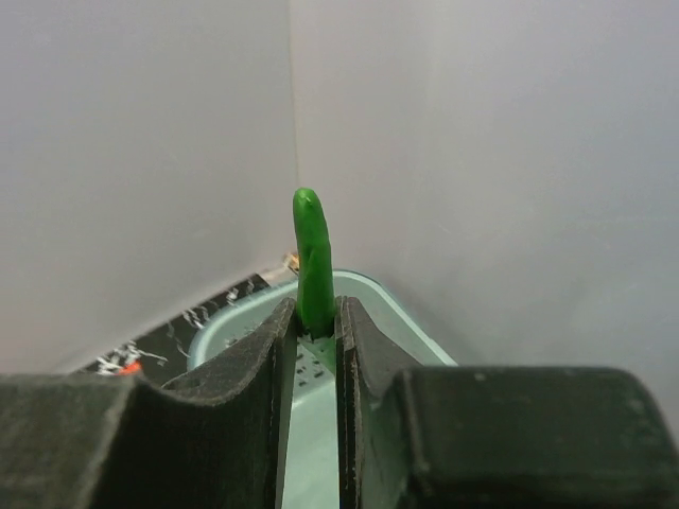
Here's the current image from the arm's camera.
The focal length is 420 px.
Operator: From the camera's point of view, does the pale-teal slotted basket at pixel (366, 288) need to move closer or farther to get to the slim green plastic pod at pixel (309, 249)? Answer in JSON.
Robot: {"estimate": "closer"}
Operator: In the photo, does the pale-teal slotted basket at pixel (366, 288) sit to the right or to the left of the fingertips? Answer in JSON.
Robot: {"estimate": "right"}
